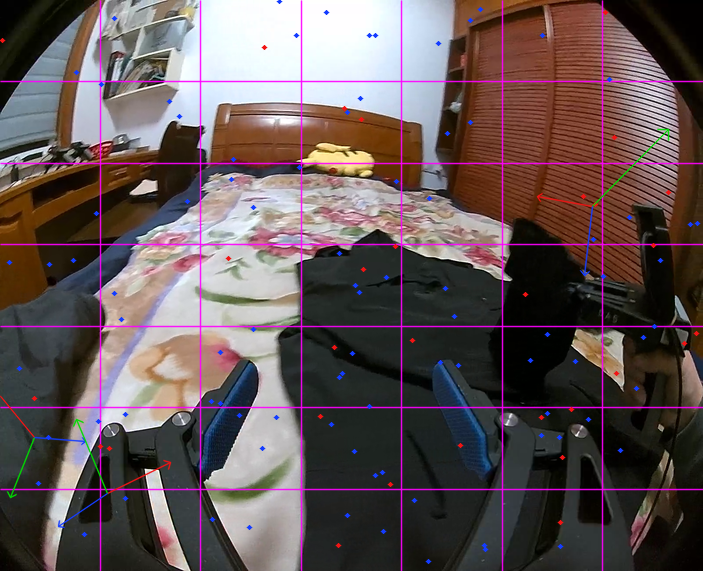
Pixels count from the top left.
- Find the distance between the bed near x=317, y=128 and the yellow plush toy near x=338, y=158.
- about 1.0 feet
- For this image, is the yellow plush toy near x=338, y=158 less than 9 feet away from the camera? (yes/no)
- yes
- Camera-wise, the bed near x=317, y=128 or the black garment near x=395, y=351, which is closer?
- the black garment
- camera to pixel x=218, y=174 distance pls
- about 4.0 feet
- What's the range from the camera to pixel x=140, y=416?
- about 0.6 feet
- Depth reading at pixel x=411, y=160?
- about 5.5 feet
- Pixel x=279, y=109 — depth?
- about 4.5 feet
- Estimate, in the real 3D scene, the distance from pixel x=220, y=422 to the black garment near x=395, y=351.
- about 0.8 feet
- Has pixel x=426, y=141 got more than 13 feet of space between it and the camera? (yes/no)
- no
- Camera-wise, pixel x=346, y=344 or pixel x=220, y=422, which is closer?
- pixel x=220, y=422
